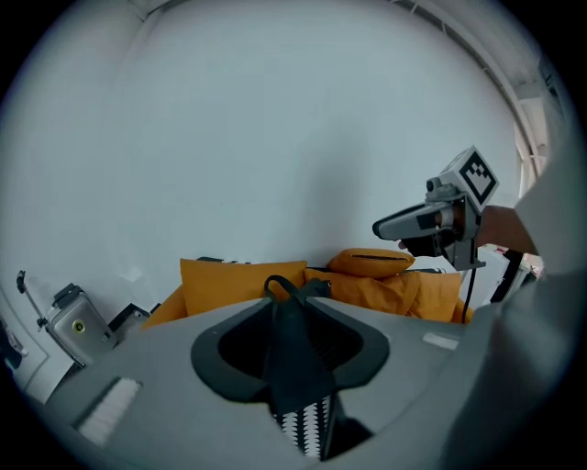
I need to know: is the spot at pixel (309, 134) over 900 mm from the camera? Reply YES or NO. NO
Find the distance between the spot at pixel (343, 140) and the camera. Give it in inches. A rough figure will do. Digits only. 20
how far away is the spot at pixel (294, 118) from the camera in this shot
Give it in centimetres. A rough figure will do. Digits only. 48
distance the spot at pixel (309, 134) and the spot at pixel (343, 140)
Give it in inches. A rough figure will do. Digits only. 6
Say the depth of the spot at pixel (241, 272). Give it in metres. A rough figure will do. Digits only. 0.54
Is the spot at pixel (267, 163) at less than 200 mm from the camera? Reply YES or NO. NO
